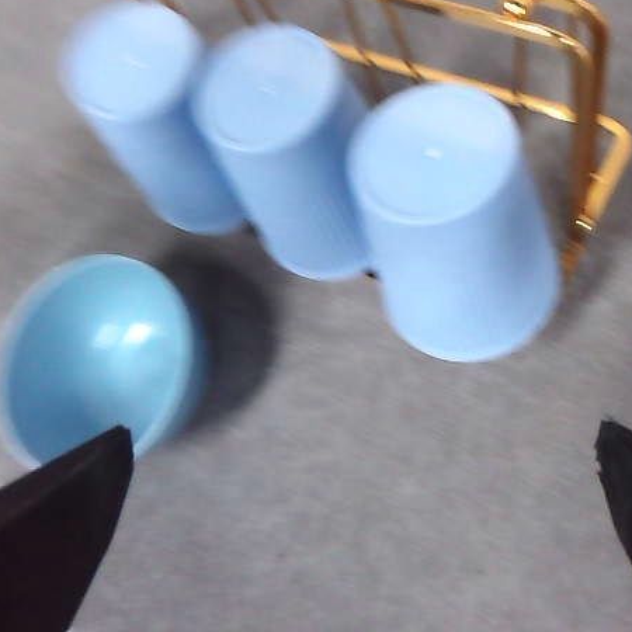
Prompt: Along the approach vector, what's the offset from the TCP to the bowl at (x=94, y=357)?
[A] 10 inches [B] 2 inches [C] 20 inches [D] 5 inches
Response: A

Prompt: Sideways distance, fingertips to the bowl at (x=94, y=357)?
[A] 6 inches to the left [B] 6 inches to the right
Response: A

